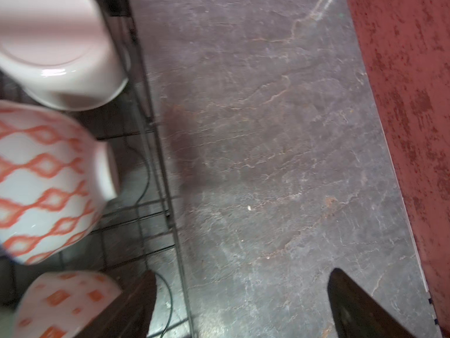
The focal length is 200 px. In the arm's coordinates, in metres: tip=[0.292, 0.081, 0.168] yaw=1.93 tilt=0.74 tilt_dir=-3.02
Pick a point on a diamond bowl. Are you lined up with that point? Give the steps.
Diamond bowl: at (32, 180)
Where the gripper would land if lowered straight down: (213, 246)
Gap right in the picture ≈ -0.122 m
Gap up in the picture ≈ 0.048 m
Picture right, in the arm's axes = (cos(yaw), sin(yaw)) = (cos(1.93), sin(1.93)) = (-0.352, 0.936)
Picture up, in the arm's axes = (-sin(yaw), cos(yaw)) = (-0.936, -0.352)
Move = gap right · picture right + gap up · picture up = -0.122 · (-0.352, 0.936) + 0.048 · (-0.936, -0.352) = (-0.002, -0.131) m
Target = tip + move = (0.292, 0.081) + (-0.002, -0.131) = (0.290, -0.050) m
Length of the move = √((-0.002)² + (-0.131)²) = 0.131 m
Lined up (within 0.02 m)? 0.131 ≥ 0.02, so no
